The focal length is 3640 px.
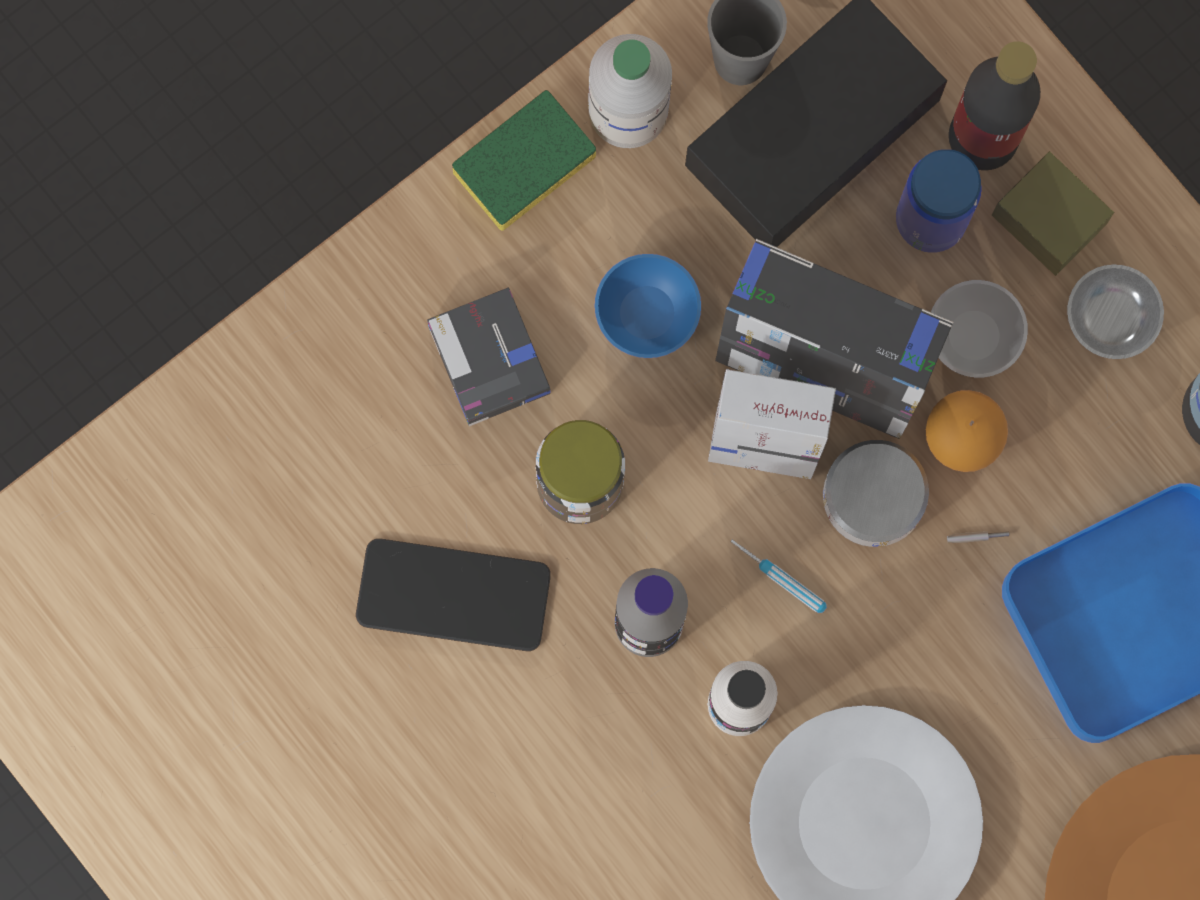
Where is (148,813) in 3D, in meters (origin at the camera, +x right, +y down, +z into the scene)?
(-0.367, 0.296, 2.960)

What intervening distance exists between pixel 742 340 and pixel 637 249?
0.586 ft

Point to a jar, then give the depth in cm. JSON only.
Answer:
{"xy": [938, 201], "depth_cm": 292.3}

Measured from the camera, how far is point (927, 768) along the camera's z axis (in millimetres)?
2962

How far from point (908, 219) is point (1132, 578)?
0.349 metres

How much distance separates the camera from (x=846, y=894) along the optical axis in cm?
294.8

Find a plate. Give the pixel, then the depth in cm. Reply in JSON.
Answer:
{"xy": [866, 810], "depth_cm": 296.2}

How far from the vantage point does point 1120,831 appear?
116.40 inches

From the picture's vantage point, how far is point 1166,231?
10.012ft

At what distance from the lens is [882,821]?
2.961 m

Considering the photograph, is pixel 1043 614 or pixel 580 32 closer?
pixel 1043 614

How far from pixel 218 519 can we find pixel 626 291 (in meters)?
0.388

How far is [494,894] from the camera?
2952 millimetres

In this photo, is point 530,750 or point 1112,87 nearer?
point 530,750

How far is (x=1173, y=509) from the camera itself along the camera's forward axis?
9.869 feet

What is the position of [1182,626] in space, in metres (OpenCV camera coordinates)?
(0.479, 0.145, 2.991)

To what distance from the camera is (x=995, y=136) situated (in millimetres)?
2950

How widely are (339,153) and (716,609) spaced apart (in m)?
1.045
